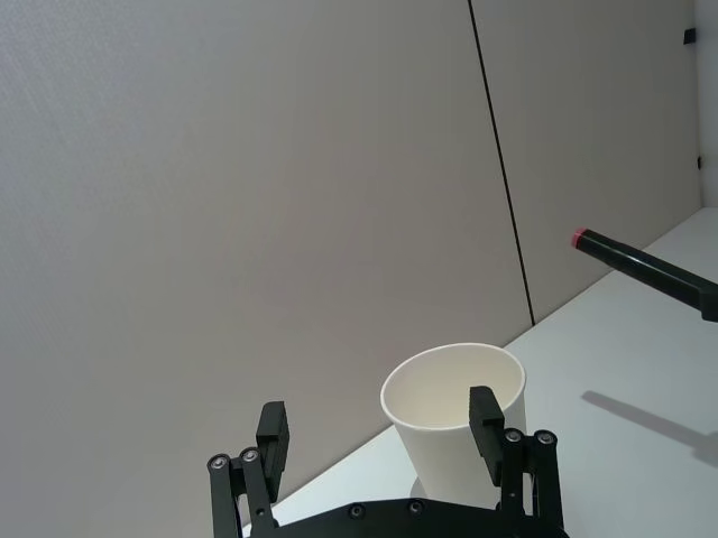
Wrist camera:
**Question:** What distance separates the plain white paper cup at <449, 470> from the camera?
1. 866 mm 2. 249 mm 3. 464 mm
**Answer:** 2. 249 mm

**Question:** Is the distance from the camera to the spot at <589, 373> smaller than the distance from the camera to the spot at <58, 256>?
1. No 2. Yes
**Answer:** 1. No

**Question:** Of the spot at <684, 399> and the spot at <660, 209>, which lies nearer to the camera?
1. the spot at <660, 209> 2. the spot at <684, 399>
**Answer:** 2. the spot at <684, 399>

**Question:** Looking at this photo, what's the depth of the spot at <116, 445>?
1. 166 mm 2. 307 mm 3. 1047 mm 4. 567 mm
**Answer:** 2. 307 mm

